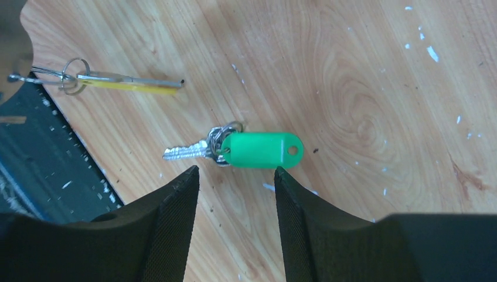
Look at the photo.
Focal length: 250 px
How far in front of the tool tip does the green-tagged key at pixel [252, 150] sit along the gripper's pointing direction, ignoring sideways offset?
Close to 1 centimeter.
